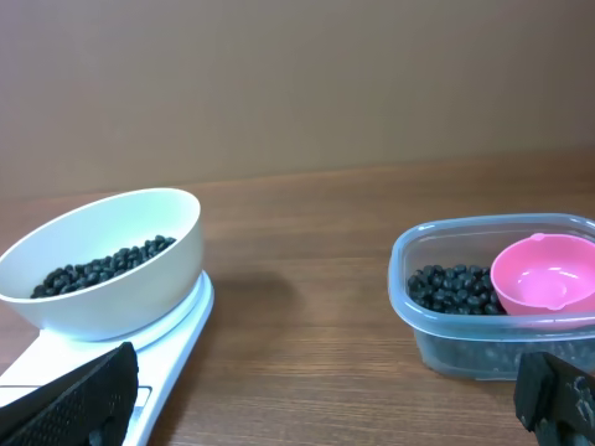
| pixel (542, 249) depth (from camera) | 284 millimeters |
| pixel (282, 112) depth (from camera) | 607 millimeters |
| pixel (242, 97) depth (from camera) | 609 millimeters |
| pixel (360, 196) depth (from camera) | 541 millimeters |
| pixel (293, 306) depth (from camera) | 382 millimeters |
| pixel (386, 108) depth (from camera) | 571 millimeters |
